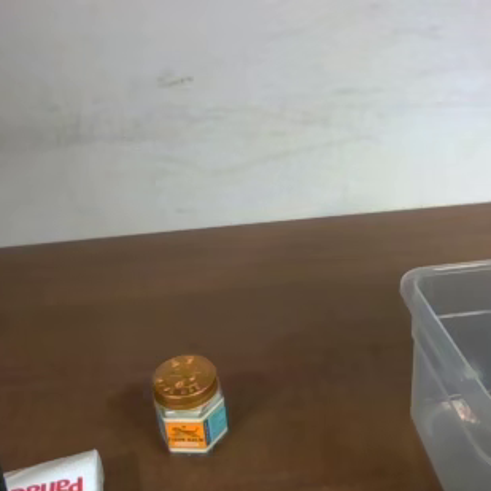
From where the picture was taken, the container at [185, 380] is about 30.4cm away.
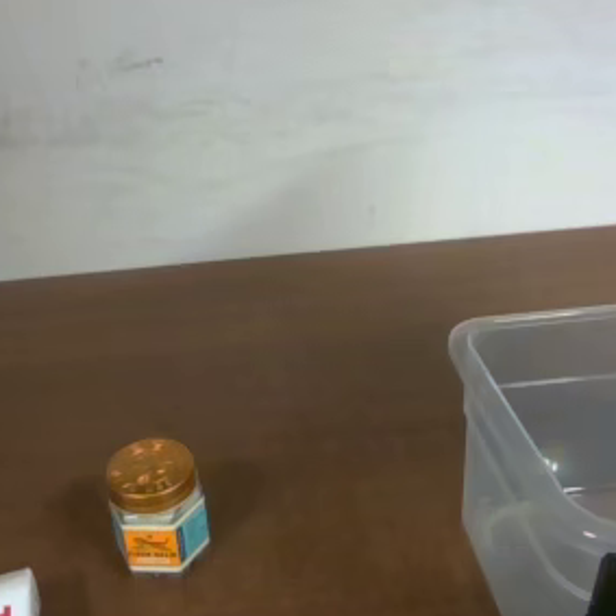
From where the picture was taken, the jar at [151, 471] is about 29.9cm away.
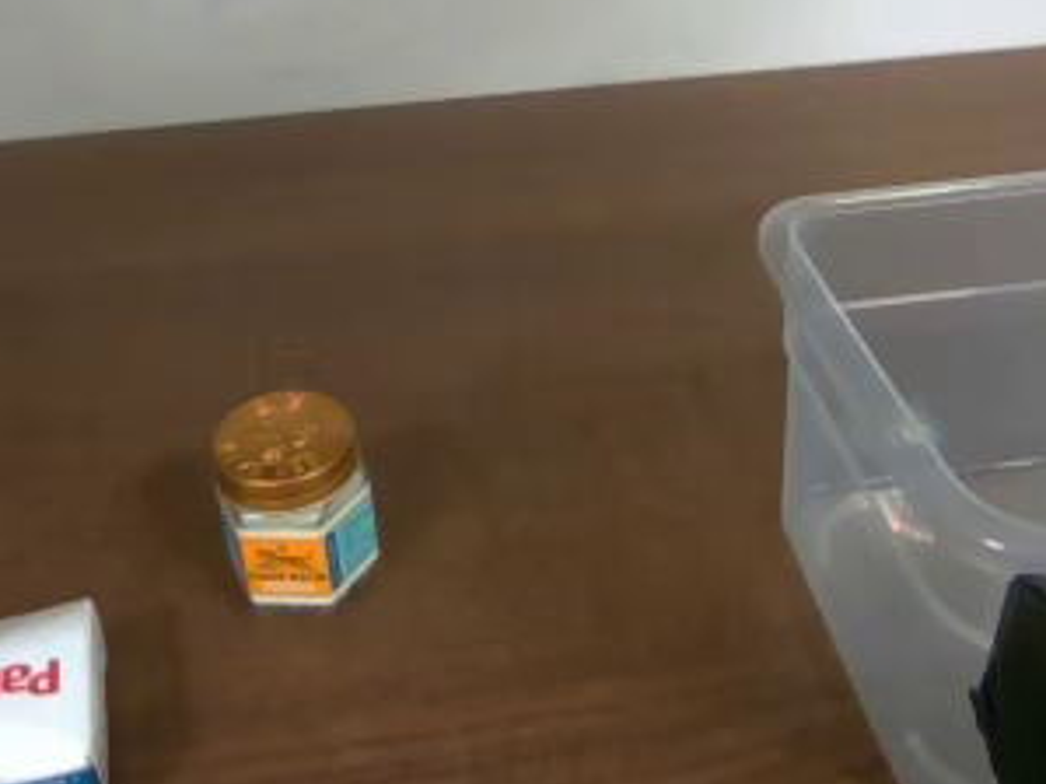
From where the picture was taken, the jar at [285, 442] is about 29.9cm away.
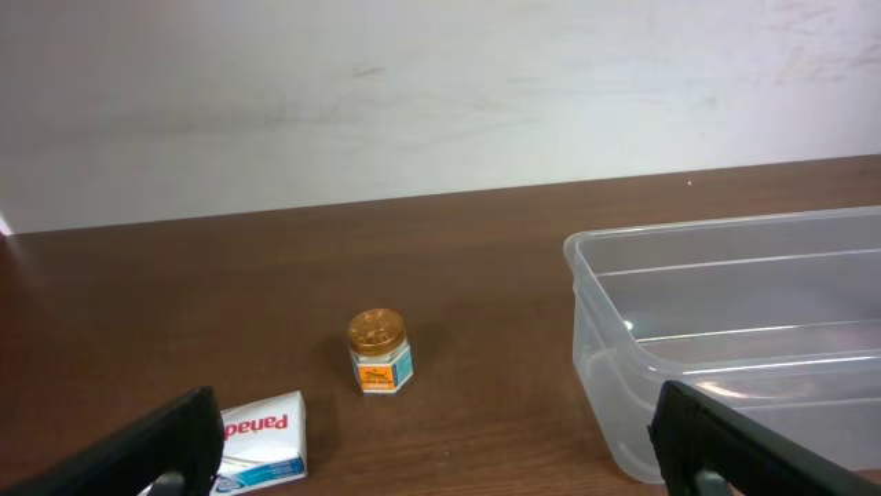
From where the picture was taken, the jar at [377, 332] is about 29.7cm away.
